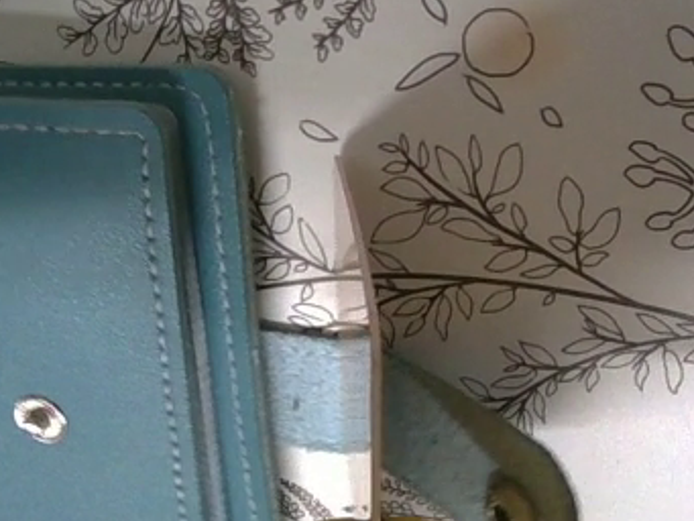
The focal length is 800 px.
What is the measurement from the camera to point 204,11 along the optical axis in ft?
0.36

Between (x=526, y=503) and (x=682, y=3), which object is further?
(x=526, y=503)

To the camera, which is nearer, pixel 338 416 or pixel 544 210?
pixel 544 210

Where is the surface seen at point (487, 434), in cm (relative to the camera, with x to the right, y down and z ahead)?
(2.2, 2.7, 12.1)

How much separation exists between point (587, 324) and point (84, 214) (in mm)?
72

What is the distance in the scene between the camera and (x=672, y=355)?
4.34 inches

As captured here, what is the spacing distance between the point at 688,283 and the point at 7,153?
0.10m

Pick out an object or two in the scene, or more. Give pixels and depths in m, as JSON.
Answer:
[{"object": "tan credit card", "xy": [369, 338], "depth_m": 0.118}, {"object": "wallet", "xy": [9, 338], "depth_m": 0.124}]

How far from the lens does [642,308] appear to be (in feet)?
0.36

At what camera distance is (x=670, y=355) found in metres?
0.11

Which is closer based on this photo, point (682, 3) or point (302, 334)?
point (682, 3)

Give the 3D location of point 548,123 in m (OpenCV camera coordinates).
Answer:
(0.026, -0.018, 0.103)

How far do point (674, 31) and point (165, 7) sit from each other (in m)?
0.07

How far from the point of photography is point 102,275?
11.4cm

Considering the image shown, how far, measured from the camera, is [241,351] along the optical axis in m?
0.12

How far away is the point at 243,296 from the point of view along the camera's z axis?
11.8cm

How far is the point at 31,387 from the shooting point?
0.418 feet
